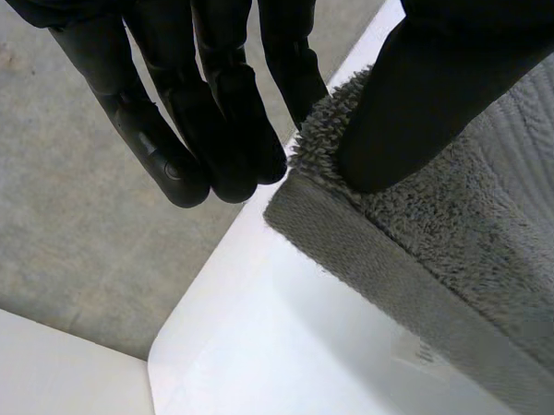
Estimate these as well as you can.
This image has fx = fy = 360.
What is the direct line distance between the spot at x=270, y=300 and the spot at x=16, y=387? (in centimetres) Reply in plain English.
Straight-line distance, the spot at x=270, y=300 to the spot at x=16, y=387: 31.7 cm.

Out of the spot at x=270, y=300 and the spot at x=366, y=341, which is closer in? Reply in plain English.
Comparing the spot at x=270, y=300 and the spot at x=366, y=341, the smaller distance from the camera belongs to the spot at x=366, y=341.

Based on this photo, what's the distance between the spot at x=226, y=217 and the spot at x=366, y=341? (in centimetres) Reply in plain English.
distance from the spot at x=226, y=217 to the spot at x=366, y=341 is roughly 40.3 cm

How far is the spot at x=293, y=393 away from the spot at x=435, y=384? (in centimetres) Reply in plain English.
The vector from the spot at x=293, y=393 to the spot at x=435, y=384 has a length of 14.0 cm.

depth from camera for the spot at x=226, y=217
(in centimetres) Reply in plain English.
From the lens, the spot at x=226, y=217 is about 66.0 cm away.

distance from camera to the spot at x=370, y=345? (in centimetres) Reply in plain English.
The spot at x=370, y=345 is at a depth of 30.1 cm.

